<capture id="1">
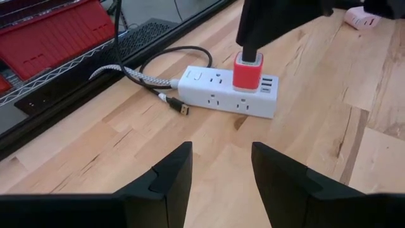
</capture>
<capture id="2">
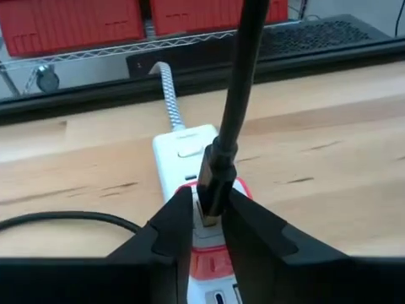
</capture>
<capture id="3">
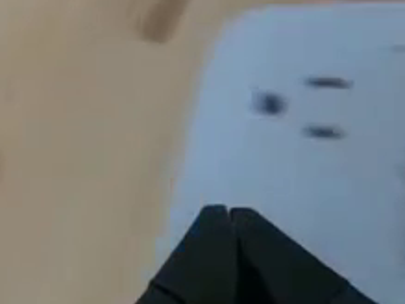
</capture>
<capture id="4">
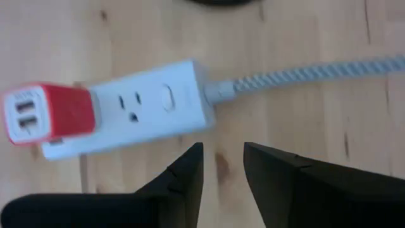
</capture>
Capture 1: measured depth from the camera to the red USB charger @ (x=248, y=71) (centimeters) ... 23.2
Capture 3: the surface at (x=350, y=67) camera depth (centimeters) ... 18.1
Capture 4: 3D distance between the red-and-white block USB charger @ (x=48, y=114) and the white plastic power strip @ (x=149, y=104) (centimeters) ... 5.5
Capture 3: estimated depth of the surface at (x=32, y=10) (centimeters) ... 21.5
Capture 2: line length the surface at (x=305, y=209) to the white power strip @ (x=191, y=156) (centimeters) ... 8.4
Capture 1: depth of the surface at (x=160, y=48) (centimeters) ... 41.2
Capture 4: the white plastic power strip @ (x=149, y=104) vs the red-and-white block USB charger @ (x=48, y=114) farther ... white plastic power strip
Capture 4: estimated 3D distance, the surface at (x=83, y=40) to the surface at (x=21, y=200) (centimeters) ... 19.5
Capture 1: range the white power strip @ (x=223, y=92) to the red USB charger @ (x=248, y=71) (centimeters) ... 4.6
